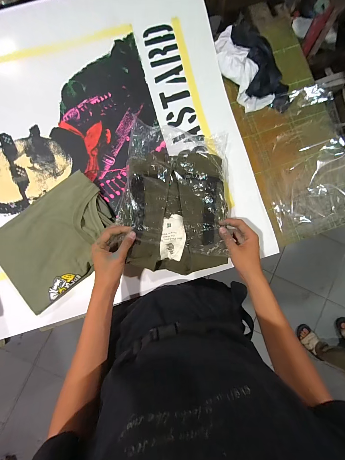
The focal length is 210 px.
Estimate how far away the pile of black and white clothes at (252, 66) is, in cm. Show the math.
Edge pixels: (241, 20), (280, 112)
Physical span ≈ 25.5 cm
Span in pixels = √((280 - 241)² + (112 - 20)²) = 100 px
Depth = focal length × physical span / span in pixels = 210 × 25.5 / 100 = 53.5 cm
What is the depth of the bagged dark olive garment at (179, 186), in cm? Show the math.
Edge pixels: (172, 126), (172, 271)
Physical span ≈ 34.1 cm
Span in pixels = 271 - 126 = 145 px
Depth = focal length × physical span / span in pixels = 210 × 34.1 / 145 = 49.4 cm
